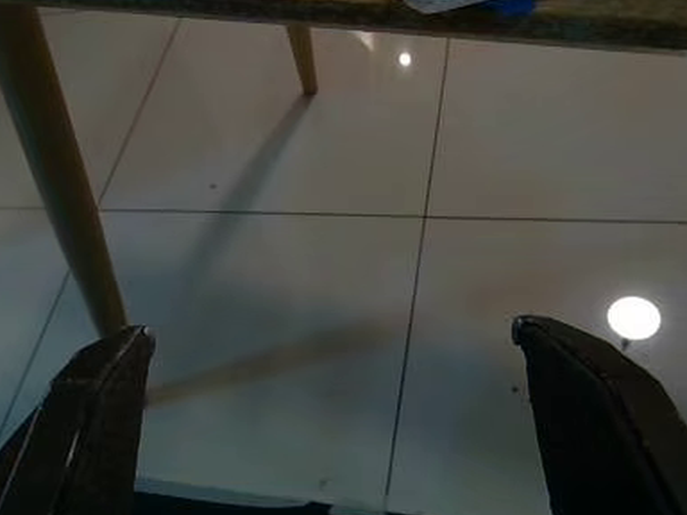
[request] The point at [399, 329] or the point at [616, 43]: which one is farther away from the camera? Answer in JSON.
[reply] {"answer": "point at [399, 329]"}
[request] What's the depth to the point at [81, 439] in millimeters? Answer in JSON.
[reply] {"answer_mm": 79}
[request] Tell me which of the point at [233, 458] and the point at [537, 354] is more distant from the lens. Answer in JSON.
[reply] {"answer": "point at [233, 458]"}
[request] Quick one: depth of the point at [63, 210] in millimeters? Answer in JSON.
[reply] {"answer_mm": 592}
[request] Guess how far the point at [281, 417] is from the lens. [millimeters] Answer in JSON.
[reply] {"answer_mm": 936}
